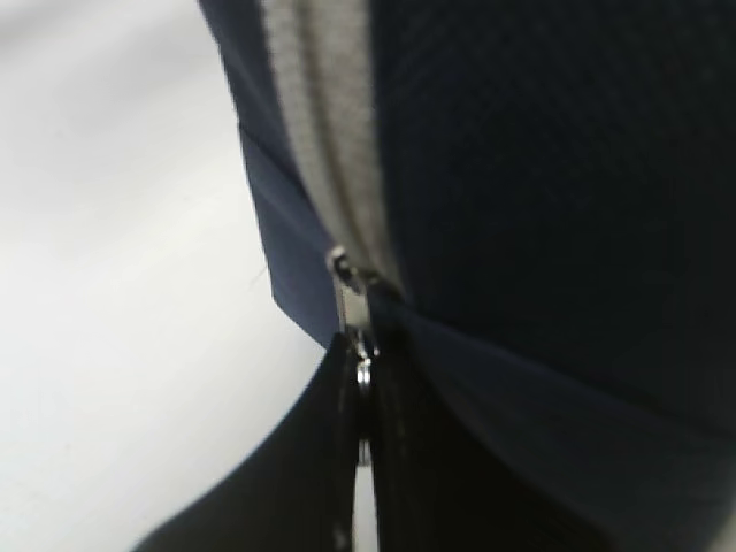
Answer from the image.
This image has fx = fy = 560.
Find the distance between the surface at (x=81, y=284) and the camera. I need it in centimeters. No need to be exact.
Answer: Roughly 22 cm.
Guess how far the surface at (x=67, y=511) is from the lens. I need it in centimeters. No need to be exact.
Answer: Close to 17 cm.
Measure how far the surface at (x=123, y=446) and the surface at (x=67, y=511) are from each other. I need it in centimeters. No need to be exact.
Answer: That's roughly 2 cm.
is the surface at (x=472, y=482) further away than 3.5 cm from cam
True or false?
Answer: true
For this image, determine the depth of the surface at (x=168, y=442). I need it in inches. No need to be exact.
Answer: It's 7 in away.
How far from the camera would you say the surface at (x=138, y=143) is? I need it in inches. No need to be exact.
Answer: 11 in from the camera.
